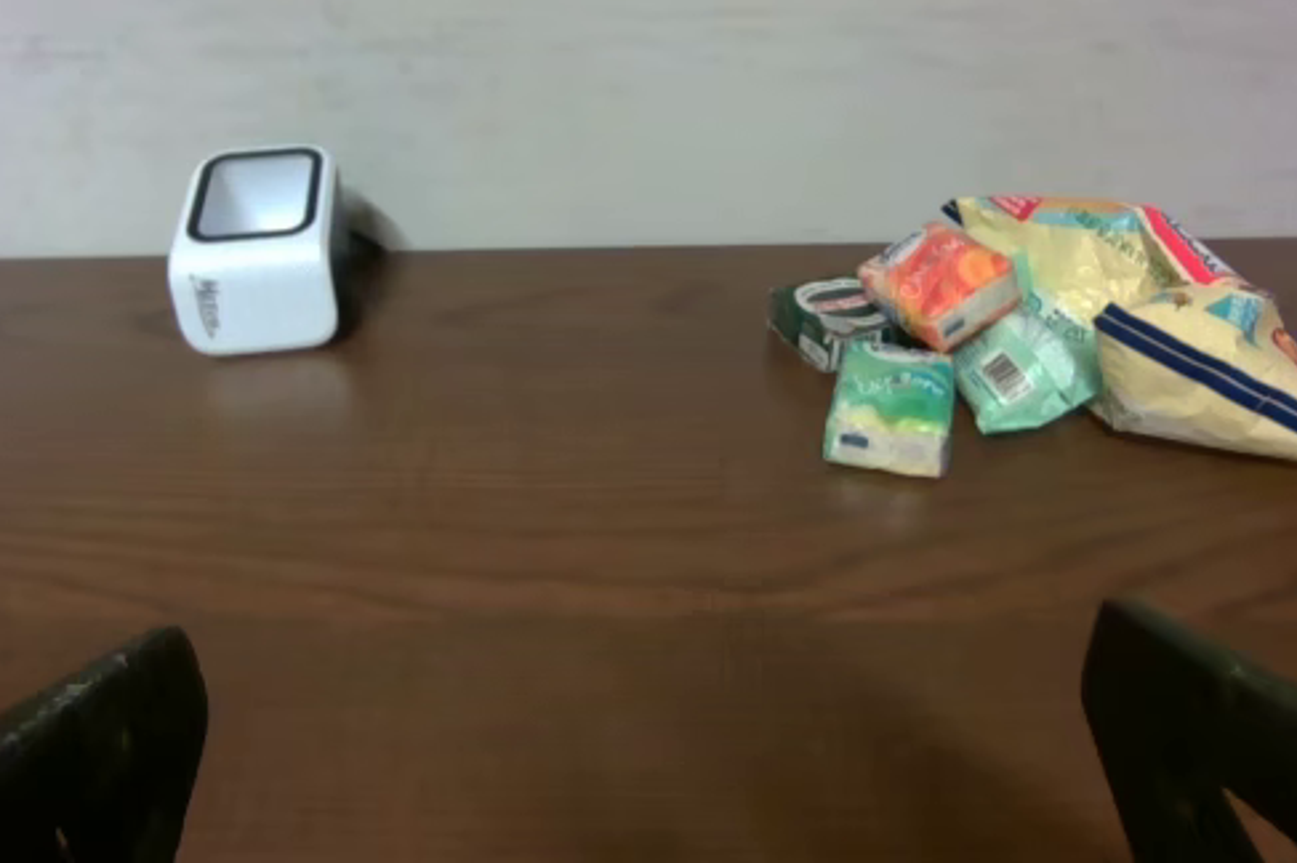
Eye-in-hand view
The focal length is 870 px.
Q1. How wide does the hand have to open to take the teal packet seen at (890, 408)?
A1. 5.0 cm

